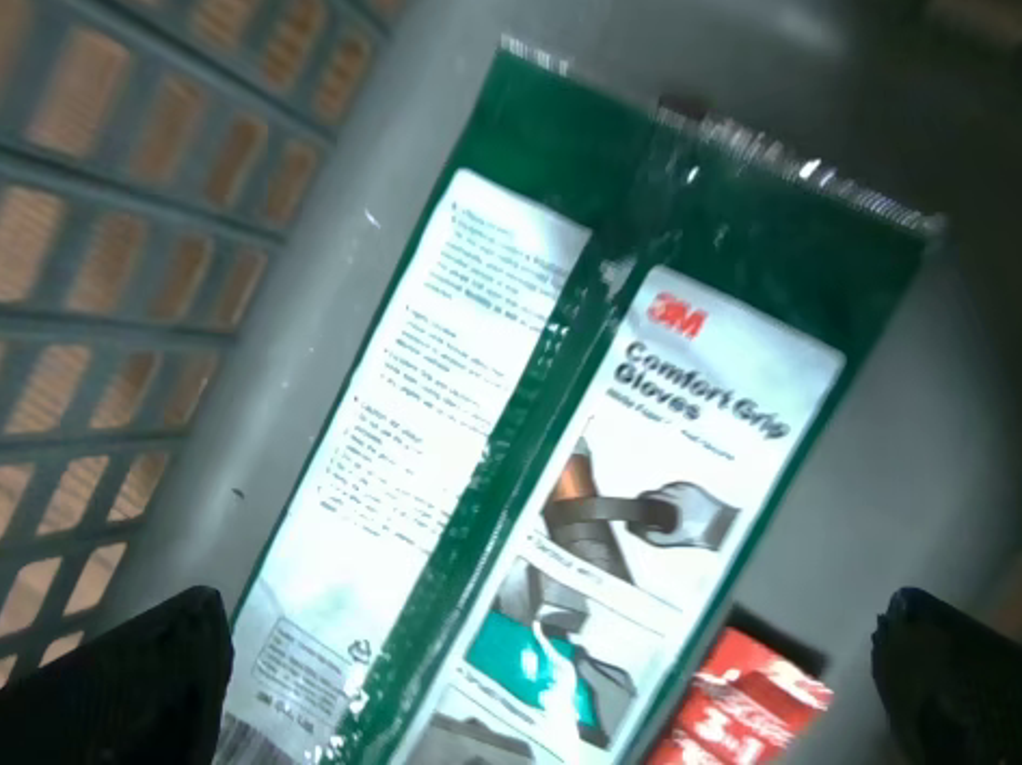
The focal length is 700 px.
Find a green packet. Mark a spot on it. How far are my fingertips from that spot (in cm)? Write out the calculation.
Where the fingertips would meet: at (542, 625), depth ≈ 9.5 cm
Green packet: at (653, 275), depth ≈ 20.6 cm
Forward = object depth − fingertip depth = 20.6 − 9.5 = 11.1 cm
Right of the fingertips ≈ 3.1 cm
Down from the fingertips ≈ -6.4 cm
Distance = √(forward² + right² + down²) = √(11.1² + 3.1² + (-6.4)²) = 13.2 cm
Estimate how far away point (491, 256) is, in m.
0.22
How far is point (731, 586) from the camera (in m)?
0.21
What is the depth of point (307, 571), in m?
0.23
